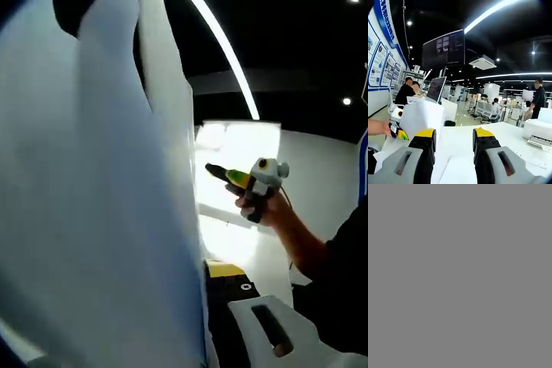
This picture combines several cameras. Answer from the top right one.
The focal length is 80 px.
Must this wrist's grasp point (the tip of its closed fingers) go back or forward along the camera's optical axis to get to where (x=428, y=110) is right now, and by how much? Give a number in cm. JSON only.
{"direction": "forward", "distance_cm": 10.3}

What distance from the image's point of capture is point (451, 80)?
17.744 feet

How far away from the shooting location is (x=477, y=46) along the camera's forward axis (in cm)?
260.3

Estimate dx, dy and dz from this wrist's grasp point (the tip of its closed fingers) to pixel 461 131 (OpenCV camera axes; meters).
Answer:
(0.011, 0.225, 0.404)

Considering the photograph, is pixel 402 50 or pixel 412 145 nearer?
pixel 412 145

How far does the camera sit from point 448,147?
0.315 m

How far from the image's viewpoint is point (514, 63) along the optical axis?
9.583ft

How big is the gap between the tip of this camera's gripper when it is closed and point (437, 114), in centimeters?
12.5

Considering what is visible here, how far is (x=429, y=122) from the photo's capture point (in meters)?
0.203

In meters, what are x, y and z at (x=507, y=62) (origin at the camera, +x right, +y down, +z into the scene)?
(2.180, -1.348, 3.046)

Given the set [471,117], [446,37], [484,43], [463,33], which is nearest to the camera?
[463,33]

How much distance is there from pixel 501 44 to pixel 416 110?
9.814 ft

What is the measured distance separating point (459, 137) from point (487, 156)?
0.449 metres

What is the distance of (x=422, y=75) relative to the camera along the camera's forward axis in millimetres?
4383

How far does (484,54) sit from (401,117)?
3.472m

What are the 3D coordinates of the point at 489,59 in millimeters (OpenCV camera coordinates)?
(1219, -1324, 2972)

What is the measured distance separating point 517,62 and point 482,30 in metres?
2.157

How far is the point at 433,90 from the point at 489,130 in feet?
2.206

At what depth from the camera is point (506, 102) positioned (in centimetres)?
306.5

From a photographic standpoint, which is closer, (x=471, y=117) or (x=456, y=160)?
(x=456, y=160)

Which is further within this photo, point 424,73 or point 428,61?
point 424,73

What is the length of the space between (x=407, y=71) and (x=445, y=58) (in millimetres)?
4398

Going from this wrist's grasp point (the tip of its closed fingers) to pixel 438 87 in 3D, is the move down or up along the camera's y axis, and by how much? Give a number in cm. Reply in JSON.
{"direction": "up", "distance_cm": 10.1}

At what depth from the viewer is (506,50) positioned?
2341 millimetres

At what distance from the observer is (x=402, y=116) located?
10.44 inches

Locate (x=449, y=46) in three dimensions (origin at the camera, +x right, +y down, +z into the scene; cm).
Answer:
(-9.6, -42.3, 66.6)

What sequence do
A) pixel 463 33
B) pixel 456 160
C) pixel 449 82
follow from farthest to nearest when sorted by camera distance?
pixel 449 82 → pixel 463 33 → pixel 456 160
